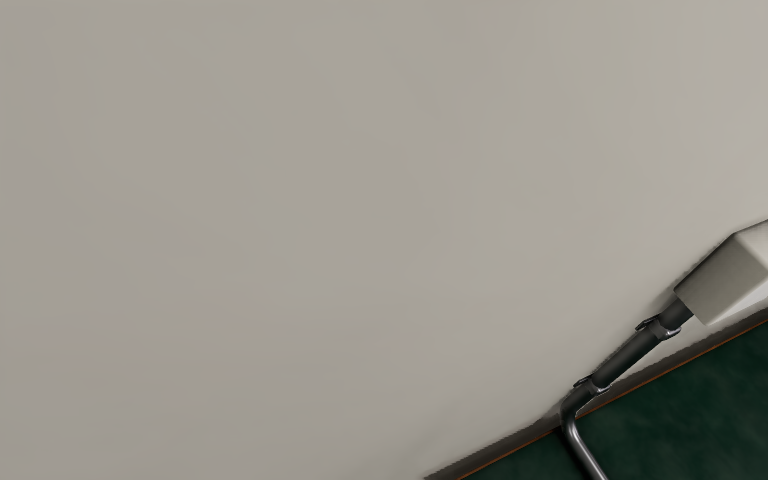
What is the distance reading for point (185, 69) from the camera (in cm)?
9.8

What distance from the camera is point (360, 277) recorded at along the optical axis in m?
0.189

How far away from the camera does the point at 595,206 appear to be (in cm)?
23.5

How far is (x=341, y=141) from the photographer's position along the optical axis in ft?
0.430

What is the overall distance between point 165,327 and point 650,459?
0.736 metres

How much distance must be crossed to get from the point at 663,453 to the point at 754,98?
2.088ft

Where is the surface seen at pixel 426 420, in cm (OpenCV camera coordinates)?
(3.4, 14.4, 41.7)

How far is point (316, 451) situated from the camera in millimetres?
342

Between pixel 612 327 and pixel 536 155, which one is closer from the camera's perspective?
pixel 536 155

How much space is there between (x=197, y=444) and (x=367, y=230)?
147mm

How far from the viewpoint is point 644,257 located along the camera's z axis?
0.335 meters

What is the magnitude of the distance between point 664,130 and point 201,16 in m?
0.184

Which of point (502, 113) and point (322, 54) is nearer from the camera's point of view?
point (322, 54)

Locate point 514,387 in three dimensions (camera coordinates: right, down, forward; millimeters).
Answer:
(118, 134, 473)

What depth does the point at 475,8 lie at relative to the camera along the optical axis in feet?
0.385

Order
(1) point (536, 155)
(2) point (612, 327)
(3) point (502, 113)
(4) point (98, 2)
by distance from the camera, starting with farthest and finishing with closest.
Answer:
(2) point (612, 327) > (1) point (536, 155) > (3) point (502, 113) > (4) point (98, 2)

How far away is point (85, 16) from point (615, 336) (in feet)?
1.688

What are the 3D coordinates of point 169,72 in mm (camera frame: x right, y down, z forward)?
(-40, -31, 97)

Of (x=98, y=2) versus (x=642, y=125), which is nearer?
(x=98, y=2)

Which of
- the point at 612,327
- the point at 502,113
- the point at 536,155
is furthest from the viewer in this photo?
the point at 612,327

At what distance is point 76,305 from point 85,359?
0.028 m

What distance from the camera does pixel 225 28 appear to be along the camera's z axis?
0.095m

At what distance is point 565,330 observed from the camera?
1.287ft
